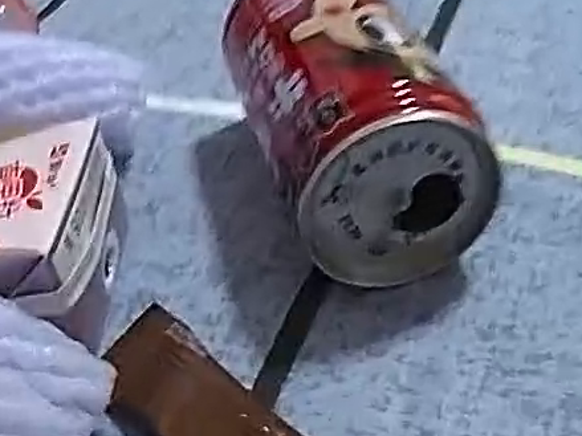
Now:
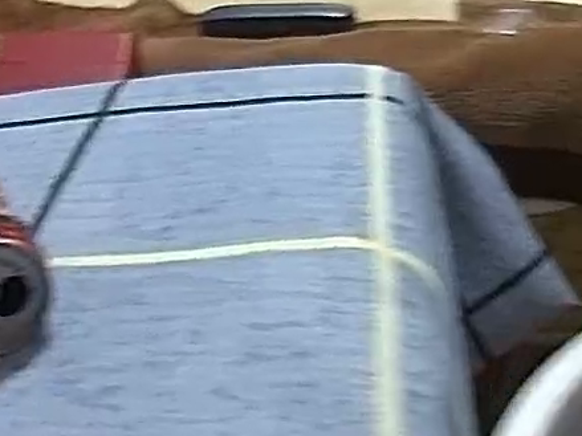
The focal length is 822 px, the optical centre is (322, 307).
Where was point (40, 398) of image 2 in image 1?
[462, 390]
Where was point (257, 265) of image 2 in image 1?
out of view
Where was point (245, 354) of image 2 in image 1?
out of view
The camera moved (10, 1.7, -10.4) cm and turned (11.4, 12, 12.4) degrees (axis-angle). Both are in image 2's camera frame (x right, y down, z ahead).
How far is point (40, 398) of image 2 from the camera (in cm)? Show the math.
Same point in image 1: (462, 390)
Lens distortion: too large to triangulate
Depth ~ 27.3 cm
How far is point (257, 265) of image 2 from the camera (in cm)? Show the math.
Same point in image 1: out of view, so can't triangulate
Depth ~ 32.3 cm
